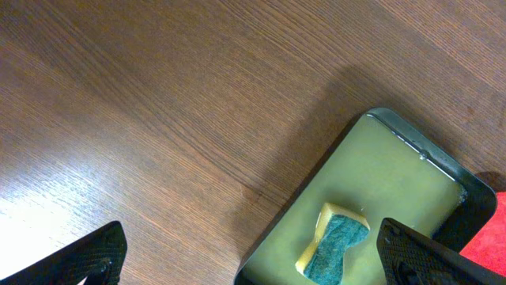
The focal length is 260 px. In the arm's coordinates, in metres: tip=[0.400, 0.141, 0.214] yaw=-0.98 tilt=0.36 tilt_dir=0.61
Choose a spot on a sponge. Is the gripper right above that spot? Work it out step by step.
Sponge: pixel (343, 229)
Going straight down, the gripper lands at: (254, 154)
Gap right in the image ≈ 0.103 m
Gap up in the image ≈ -0.083 m
Image right, in the arm's axes = (cos(yaw), sin(yaw)) = (cos(-0.98), sin(-0.98)) = (0.557, -0.830)
Image up, in the arm's axes = (-sin(yaw), cos(yaw)) = (0.830, 0.557)
Move = gap right × image right + gap up × image up = 0.103 × (0.557, -0.830) + (-0.083) × (0.830, 0.557) = (-0.012, -0.132) m
Target = tip + move = (0.400, 0.141) + (-0.012, -0.132) = (0.388, 0.009) m
Length of the move = √((-0.012)² + (-0.132)²) = 0.133 m
Lined up (within 0.02 m)? 0.133 ≥ 0.02, so no
